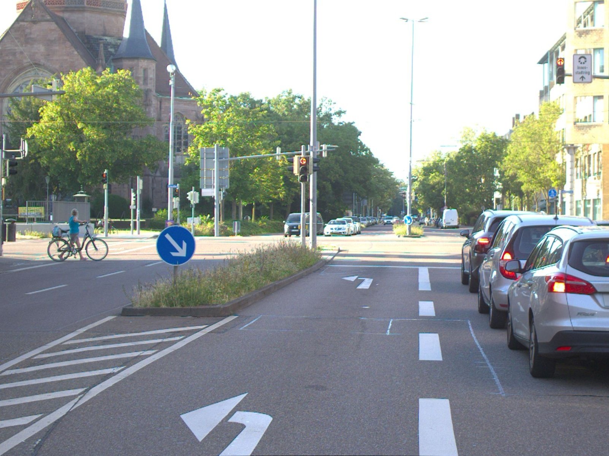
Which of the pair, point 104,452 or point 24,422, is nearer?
point 104,452

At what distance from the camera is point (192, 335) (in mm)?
16342

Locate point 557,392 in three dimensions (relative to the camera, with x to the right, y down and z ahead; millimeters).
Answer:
(2297, 1488, 11826)

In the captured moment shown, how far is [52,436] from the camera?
892 cm

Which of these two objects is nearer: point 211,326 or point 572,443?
point 572,443

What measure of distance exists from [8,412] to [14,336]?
21.1 feet

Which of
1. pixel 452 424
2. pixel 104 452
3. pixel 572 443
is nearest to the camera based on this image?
pixel 104 452

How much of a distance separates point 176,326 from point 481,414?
774cm

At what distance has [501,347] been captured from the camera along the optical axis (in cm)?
1572

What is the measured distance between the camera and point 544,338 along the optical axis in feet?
41.6

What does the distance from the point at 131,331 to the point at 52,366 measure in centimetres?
371

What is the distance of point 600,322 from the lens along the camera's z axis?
38.3 ft

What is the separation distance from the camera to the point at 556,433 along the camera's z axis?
9602 millimetres

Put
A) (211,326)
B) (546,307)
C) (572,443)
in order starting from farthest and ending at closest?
(211,326) → (546,307) → (572,443)

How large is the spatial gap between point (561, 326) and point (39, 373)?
4980mm

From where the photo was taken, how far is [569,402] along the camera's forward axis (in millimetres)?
11263

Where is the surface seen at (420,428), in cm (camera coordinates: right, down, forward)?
(86, 148, 970)

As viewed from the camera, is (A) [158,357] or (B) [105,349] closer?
(A) [158,357]

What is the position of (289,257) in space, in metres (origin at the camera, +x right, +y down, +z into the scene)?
(-0.35, 0.69, 30.46)

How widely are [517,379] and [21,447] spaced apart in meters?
5.88

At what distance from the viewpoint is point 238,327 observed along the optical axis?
1769cm

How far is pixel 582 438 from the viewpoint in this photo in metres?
9.43

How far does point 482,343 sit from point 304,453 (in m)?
7.94
